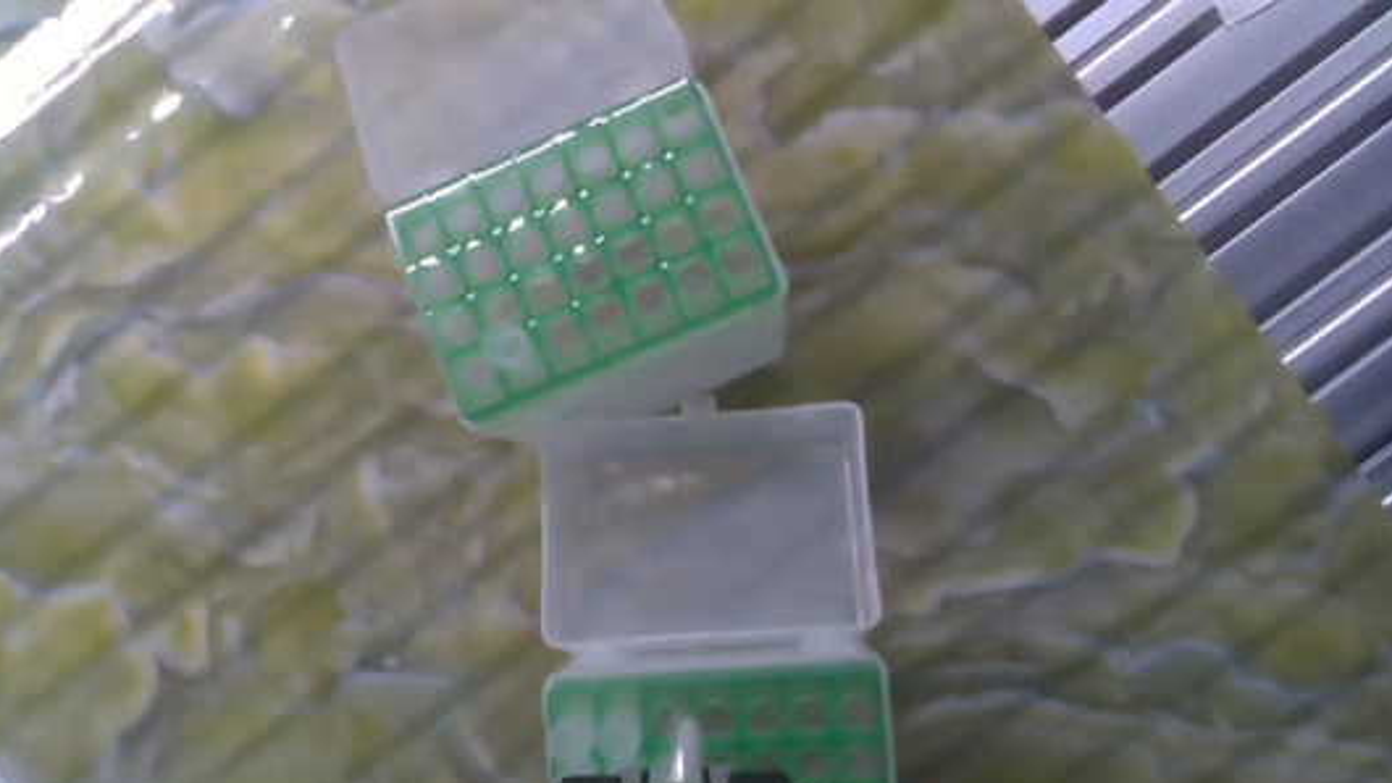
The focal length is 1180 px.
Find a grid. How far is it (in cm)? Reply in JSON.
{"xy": [587, 250], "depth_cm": 41.8}
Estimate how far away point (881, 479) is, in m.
0.551
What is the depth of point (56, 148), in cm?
56.2
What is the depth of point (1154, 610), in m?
0.548
